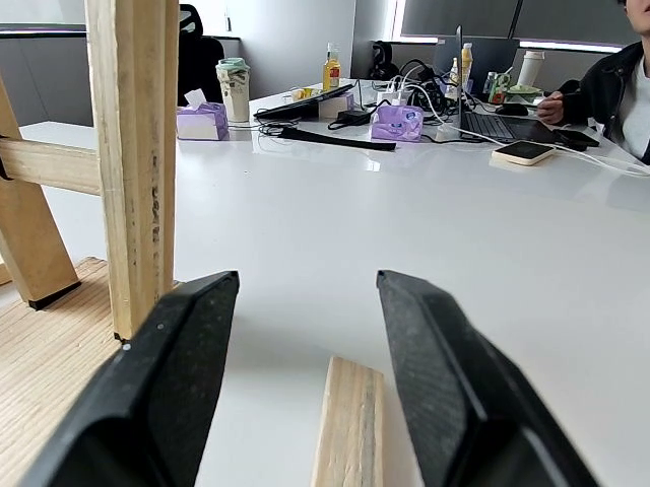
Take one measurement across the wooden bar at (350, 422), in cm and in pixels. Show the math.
True span ≈ 3.2 cm
Edges: (321, 422), (382, 422)
Span in pixels = 382 - 321 = 61 px
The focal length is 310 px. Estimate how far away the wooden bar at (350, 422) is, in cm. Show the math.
Depth = focal length × true span / span in pixels = 310 × 3.2 / 61 = 16.3 cm
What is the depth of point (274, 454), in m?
0.166
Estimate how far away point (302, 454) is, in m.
0.167
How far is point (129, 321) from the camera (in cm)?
18.6
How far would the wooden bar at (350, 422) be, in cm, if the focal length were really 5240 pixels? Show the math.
Depth = focal length × true span / span in pixels = 5240 × 3.2 / 61 = 274.9 cm
